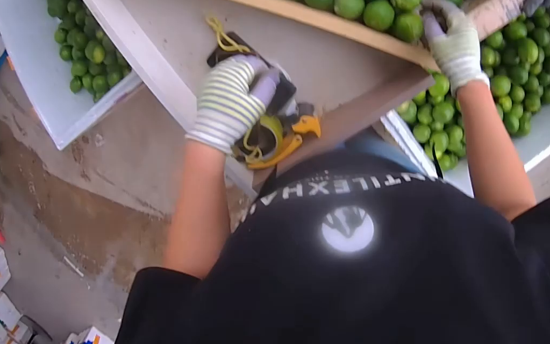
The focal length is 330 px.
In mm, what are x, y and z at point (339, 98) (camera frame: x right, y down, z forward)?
(118, -136, 595)

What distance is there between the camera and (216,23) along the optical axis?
519 millimetres

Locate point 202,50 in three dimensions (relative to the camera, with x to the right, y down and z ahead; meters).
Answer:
(-0.135, -0.212, 0.557)

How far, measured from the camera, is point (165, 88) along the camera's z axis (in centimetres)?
54.1

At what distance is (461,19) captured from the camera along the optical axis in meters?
0.35

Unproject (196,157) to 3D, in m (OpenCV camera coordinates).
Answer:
(-0.098, -0.016, 0.401)

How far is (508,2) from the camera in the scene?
1.264 ft

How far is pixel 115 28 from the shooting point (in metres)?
0.48

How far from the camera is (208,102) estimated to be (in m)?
0.39

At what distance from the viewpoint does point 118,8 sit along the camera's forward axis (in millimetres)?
507

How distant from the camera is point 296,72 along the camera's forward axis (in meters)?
0.57

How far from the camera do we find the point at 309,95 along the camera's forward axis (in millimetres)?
597
